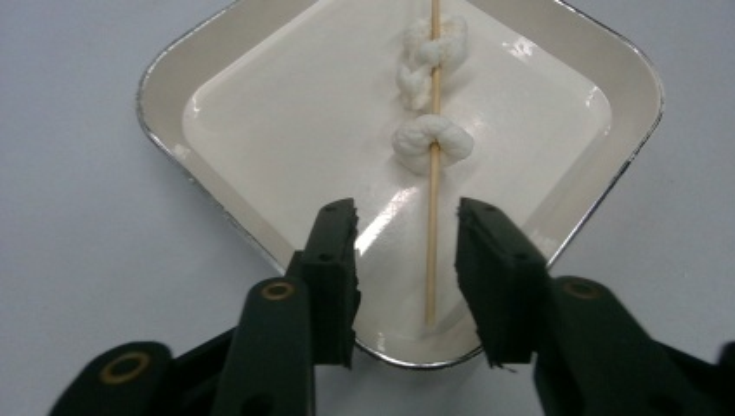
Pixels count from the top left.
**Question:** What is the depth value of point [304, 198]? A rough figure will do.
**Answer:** Roughly 13 cm from the viewpoint.

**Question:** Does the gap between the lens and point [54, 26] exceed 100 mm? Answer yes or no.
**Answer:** Yes

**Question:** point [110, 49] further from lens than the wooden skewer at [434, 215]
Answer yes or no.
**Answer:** Yes

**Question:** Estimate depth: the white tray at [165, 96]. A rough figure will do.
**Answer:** 14 cm from the camera.

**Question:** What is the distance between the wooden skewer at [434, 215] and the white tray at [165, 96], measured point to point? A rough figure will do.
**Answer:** Close to 11 cm.

